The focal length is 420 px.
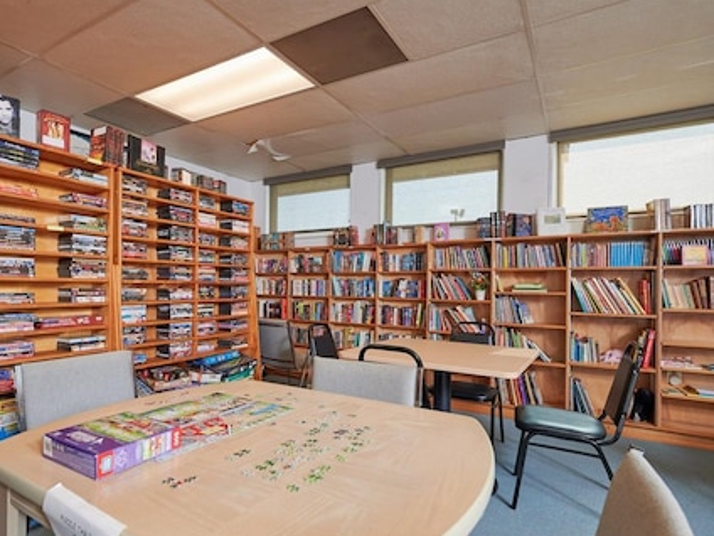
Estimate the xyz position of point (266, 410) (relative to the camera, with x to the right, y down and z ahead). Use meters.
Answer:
(-0.33, 0.51, 1.44)

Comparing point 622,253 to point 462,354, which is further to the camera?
point 622,253

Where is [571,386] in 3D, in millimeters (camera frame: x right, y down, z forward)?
(1862, 1072, 4030)

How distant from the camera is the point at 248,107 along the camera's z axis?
11.1 feet

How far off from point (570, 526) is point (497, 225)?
8.71 ft

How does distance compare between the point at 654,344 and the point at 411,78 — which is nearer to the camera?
the point at 411,78

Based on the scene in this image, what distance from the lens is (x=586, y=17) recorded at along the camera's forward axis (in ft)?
8.19

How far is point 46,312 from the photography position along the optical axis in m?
2.51

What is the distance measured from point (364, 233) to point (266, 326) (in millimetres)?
1615

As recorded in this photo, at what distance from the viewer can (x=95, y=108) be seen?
3204mm

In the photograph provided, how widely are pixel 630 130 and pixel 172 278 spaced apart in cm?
418

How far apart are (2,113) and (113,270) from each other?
112cm

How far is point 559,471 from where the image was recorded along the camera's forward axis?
3.02 meters

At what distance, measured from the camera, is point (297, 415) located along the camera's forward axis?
1.41 meters

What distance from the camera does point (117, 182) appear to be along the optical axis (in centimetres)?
274

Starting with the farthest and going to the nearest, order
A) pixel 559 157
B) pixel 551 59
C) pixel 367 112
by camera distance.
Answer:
pixel 559 157, pixel 367 112, pixel 551 59

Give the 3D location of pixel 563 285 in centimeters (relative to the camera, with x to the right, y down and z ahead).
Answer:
(187, 18, 425)

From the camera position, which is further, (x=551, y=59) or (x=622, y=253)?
(x=622, y=253)

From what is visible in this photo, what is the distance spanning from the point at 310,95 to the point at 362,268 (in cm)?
224

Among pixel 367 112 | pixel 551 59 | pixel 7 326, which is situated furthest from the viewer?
pixel 367 112

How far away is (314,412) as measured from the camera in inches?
57.5

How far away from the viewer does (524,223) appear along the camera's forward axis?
4234 millimetres

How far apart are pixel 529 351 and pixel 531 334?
4.36 feet
